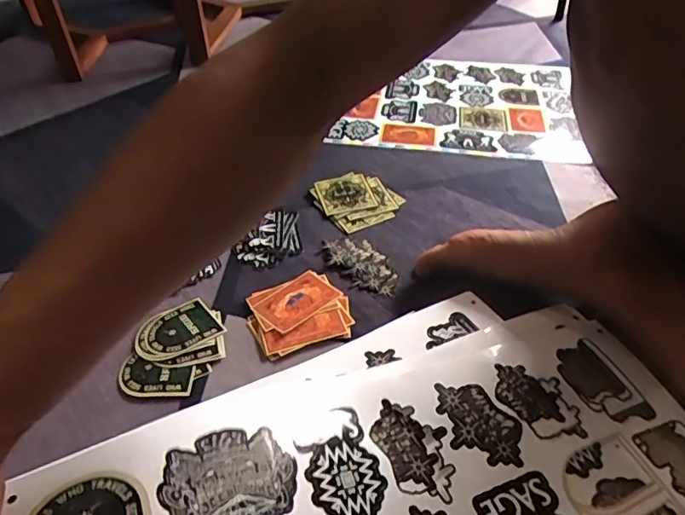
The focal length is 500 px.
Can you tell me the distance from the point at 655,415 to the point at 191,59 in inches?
34.09

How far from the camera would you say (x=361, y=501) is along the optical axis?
0.319 m

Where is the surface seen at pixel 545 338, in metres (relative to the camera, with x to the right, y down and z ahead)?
(0.180, 0.071, 0.448)

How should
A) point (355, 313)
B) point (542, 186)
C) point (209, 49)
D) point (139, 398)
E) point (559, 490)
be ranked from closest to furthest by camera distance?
point (559, 490)
point (139, 398)
point (355, 313)
point (542, 186)
point (209, 49)

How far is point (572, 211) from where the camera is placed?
0.600 metres

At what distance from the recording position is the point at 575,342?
1.467 feet

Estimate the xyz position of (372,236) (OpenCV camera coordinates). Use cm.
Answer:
(3.5, -2.4, 58.8)

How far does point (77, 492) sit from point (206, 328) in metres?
0.218

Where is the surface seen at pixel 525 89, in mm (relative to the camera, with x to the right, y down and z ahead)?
(300, -275, 830)

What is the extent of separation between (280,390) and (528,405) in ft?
0.634

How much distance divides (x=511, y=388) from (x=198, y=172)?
0.958ft

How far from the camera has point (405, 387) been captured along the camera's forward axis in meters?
0.394

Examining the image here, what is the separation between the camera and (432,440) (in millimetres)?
368

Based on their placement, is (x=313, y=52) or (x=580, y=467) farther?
(x=580, y=467)

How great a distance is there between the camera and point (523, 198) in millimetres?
629

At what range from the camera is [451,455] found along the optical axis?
360 millimetres

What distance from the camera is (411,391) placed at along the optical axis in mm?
393

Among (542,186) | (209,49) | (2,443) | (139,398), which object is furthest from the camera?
(209,49)

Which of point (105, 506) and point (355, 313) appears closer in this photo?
point (105, 506)

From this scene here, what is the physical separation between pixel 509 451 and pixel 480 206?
32.4 cm

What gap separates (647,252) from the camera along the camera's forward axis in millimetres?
442

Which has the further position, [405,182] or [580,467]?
[405,182]

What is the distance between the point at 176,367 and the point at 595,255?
1.290 feet
